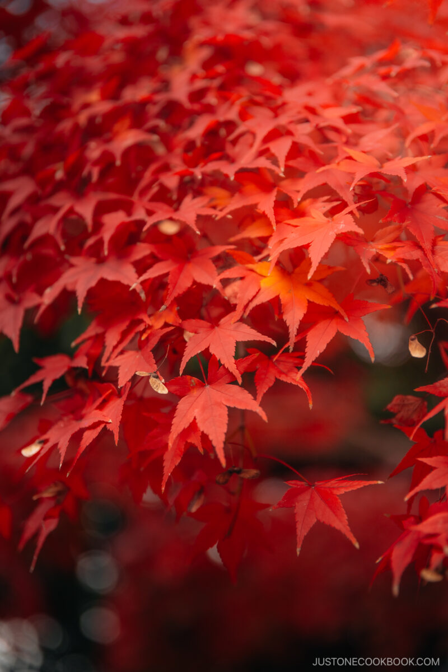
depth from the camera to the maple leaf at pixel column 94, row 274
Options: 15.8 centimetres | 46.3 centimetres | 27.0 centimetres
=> 27.0 centimetres
